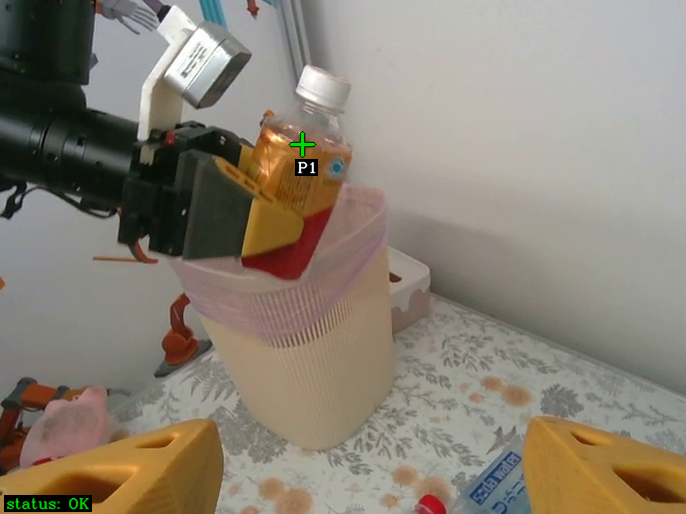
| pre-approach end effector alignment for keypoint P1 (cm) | 4.0 to the left and 2.4 up |
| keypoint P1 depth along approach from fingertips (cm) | 20.1 |
